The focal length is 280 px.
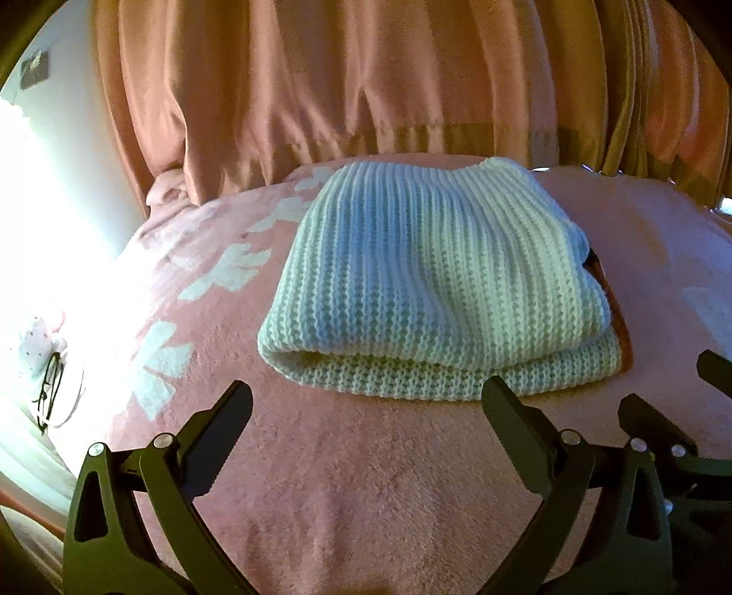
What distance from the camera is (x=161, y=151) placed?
411mm

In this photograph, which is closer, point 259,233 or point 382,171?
point 382,171

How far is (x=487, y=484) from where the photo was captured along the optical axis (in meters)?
0.112

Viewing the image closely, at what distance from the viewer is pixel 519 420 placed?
7.3cm

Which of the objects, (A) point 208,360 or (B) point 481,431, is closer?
(B) point 481,431

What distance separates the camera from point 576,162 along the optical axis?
0.420 metres

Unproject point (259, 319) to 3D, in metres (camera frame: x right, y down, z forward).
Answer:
(-0.088, 0.018, 0.228)

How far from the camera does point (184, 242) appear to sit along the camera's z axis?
40.4 cm

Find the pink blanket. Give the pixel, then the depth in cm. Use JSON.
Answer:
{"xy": [348, 481], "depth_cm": 12.8}

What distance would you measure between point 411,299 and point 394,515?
0.114m

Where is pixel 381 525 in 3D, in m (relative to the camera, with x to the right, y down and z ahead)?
(0.009, 0.113, 0.107)

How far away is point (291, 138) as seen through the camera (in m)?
0.471

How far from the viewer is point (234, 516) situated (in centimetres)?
11.2

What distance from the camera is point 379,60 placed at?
35.8 cm

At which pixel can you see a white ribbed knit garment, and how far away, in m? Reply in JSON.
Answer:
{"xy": [430, 284], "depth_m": 0.159}

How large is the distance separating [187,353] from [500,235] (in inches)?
10.21

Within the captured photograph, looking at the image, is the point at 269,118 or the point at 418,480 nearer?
the point at 418,480

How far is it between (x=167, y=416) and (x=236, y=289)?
14.7 centimetres

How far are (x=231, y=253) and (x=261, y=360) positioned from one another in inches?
7.81
